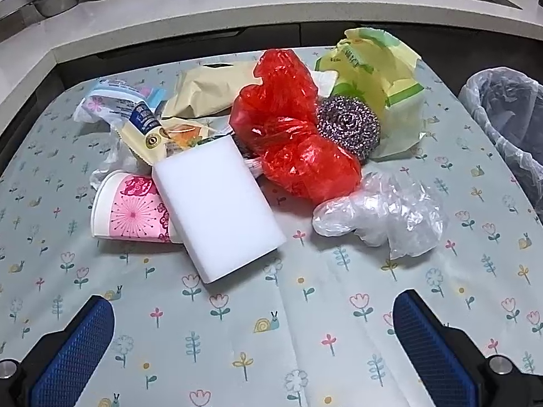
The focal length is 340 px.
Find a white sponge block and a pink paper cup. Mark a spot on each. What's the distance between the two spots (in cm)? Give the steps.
White sponge block: pixel (220, 211), depth ~ 25.5 cm
Pink paper cup: pixel (127, 211), depth ~ 28.0 cm
Offset in the image plane ~ 8.3 cm
Depth offset = 28.0 - 25.5 = 2.5 cm
Total distance = sqrt(offset in the image plane**2 + depth offset**2) = sqrt(8.3**2 + 2.5**2) = 8.7 cm
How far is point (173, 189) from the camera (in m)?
0.252
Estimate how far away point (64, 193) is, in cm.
37.1
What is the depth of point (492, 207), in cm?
28.0
